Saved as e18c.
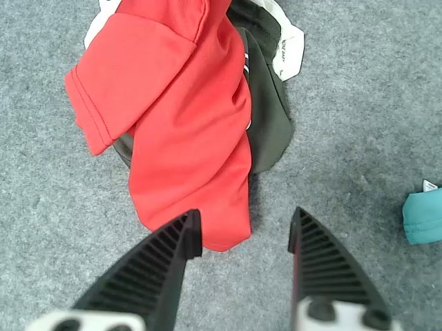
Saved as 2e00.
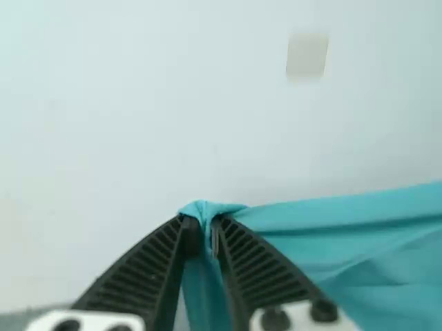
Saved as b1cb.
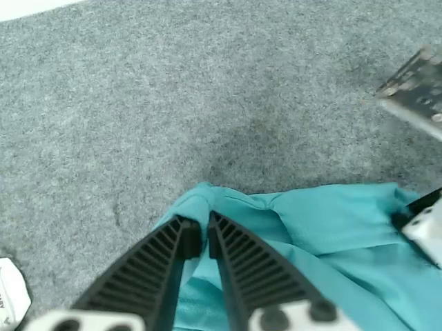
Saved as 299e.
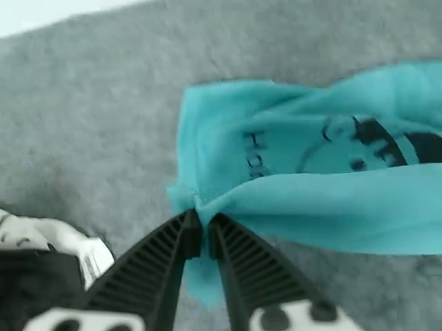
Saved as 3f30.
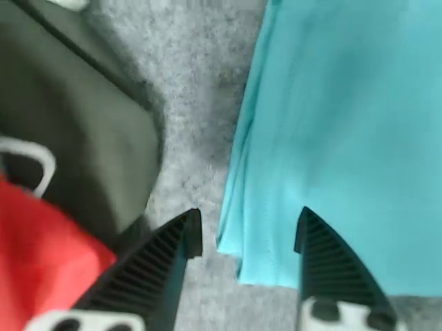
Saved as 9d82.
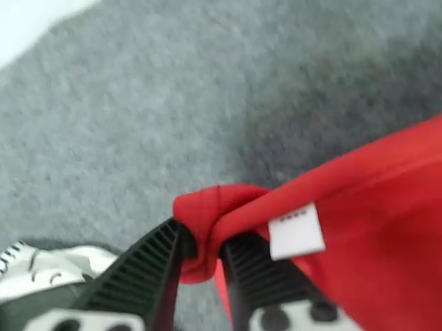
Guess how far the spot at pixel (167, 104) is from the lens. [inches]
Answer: 9.8 inches
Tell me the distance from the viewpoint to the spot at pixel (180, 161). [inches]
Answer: 9.4 inches
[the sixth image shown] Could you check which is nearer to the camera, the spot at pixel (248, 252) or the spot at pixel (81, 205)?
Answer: The spot at pixel (248, 252)
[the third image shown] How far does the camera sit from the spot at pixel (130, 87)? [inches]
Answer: 11.1 inches
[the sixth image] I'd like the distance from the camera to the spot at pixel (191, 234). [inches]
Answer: 4.7 inches
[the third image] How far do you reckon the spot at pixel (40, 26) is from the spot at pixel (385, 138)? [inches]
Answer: 13.1 inches
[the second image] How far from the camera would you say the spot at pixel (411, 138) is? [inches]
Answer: 20.6 inches
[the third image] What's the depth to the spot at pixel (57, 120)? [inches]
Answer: 10.9 inches
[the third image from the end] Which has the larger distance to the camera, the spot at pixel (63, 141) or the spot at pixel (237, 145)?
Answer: The spot at pixel (63, 141)
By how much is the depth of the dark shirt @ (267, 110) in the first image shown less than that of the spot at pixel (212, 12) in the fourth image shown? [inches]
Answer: 1.6 inches
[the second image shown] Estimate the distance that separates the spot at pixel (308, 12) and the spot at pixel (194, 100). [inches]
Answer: 7.6 inches
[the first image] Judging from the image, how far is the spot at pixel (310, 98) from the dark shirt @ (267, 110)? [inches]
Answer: 2.2 inches
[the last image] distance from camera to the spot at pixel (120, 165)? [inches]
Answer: 9.9 inches
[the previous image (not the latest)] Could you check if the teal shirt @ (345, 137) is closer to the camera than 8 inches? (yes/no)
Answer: Yes
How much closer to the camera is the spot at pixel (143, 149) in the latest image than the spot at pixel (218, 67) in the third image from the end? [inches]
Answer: 2.0 inches
